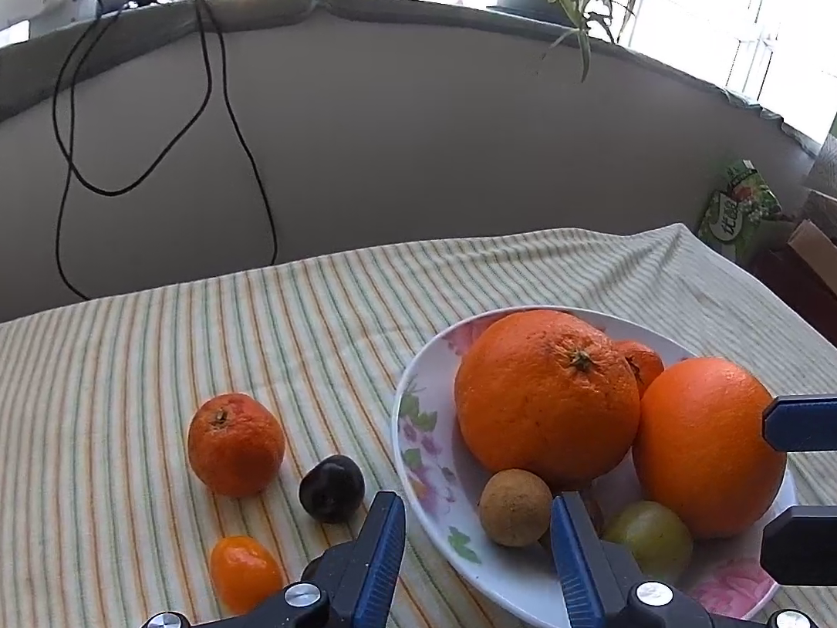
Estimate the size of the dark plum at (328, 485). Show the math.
Actual size: about 2.3 cm
Endpoints: (311, 468), (356, 513)
Size in pixels = sqrt((356 - 311)^2 + (513 - 468)^2) = 64 px
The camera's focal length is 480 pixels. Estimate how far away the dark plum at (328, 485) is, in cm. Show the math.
Depth = focal length * actual size / size in pixels = 480 * 2.3 / 64 = 17.2 cm
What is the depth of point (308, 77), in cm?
37.2
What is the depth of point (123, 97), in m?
0.280
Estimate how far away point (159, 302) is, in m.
0.241
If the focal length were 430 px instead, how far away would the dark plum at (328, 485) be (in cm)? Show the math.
Depth = focal length * actual size / size in pixels = 430 * 2.3 / 64 = 15.5 cm
